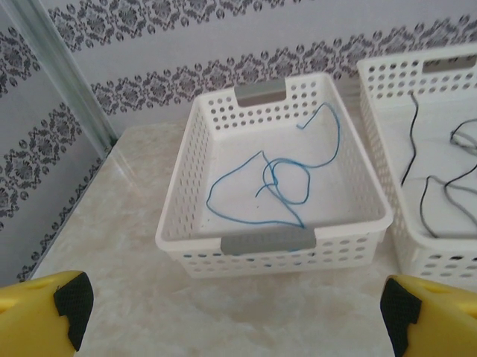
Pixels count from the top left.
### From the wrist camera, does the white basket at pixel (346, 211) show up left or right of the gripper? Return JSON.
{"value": "right"}

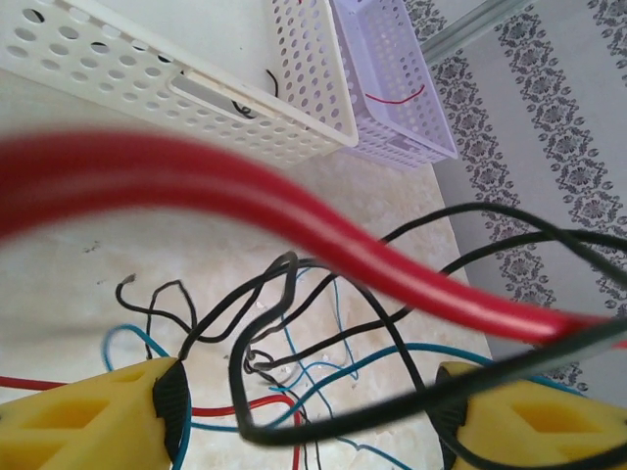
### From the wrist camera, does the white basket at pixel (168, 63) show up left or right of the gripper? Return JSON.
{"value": "left"}

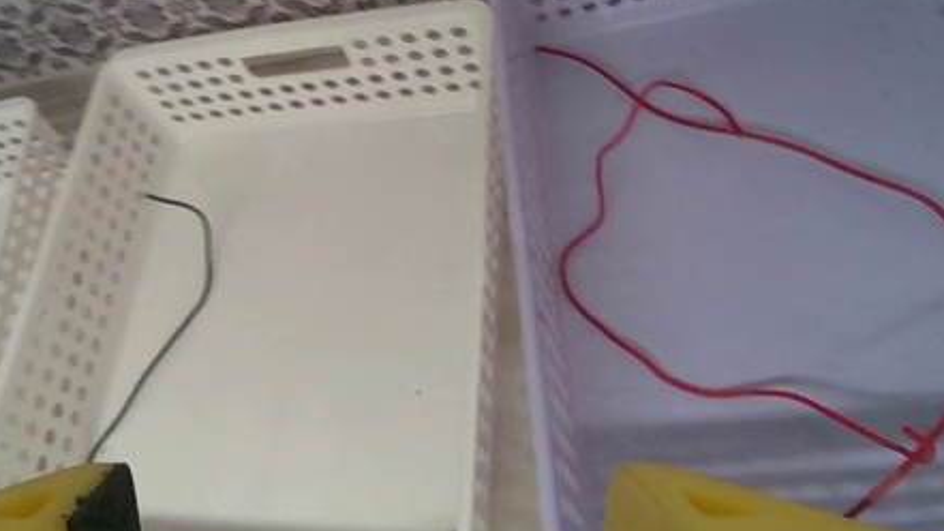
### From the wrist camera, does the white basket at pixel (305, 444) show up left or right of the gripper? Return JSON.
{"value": "left"}

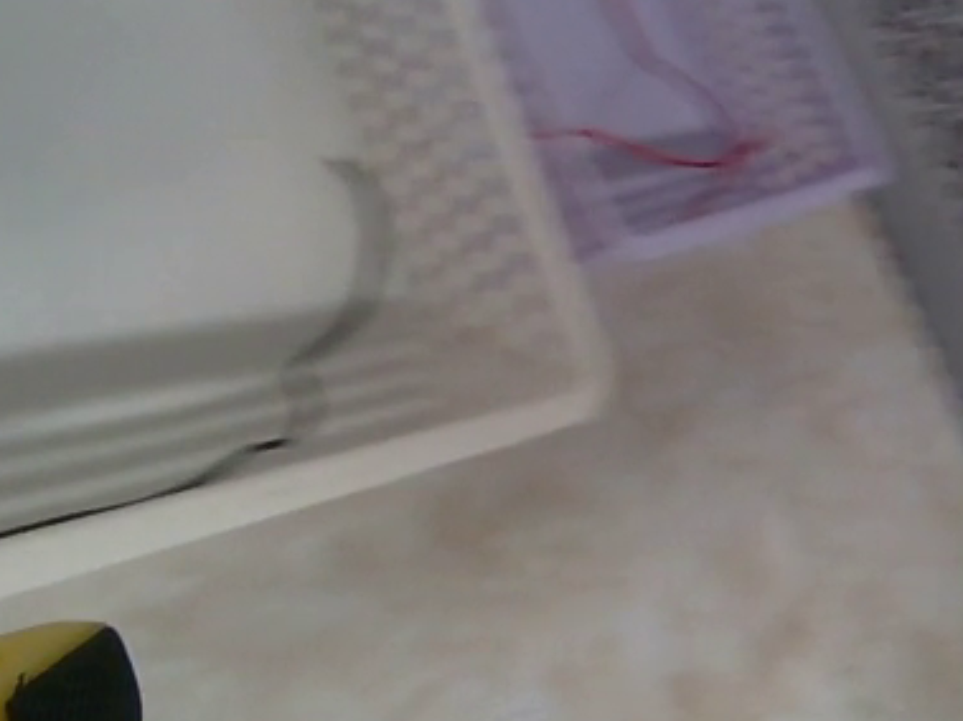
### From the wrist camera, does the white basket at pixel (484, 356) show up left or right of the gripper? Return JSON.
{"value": "left"}

